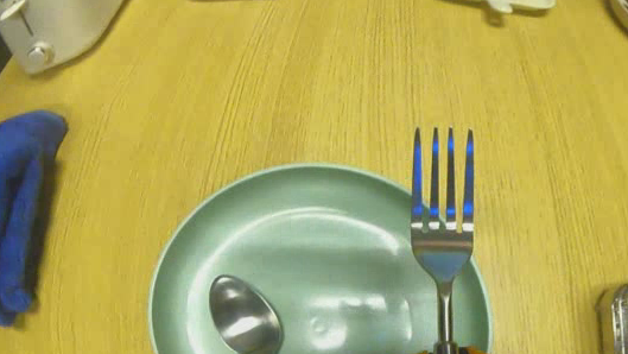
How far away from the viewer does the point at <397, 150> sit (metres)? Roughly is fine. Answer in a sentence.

In camera coordinates, the point at <397, 150> has a depth of 0.28 m.

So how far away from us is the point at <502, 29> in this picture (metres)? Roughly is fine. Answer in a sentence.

Along the camera's viewing axis, the point at <502, 29> is 0.35 m out.

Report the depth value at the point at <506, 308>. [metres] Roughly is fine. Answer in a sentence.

The z-distance from the camera to the point at <506, 308> is 0.21 m.

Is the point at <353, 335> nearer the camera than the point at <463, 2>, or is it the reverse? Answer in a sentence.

Measured from the camera, the closer of the point at <353, 335> and the point at <463, 2> is the point at <353, 335>.

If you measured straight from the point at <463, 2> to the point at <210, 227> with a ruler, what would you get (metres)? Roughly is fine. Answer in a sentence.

Going straight from the point at <463, 2> to the point at <210, 227> covers 0.37 m.

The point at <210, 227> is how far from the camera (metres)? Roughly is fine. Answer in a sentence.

The point at <210, 227> has a depth from the camera of 0.23 m.

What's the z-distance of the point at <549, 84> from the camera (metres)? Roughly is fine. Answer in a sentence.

From the look of it, the point at <549, 84> is 0.31 m from the camera.

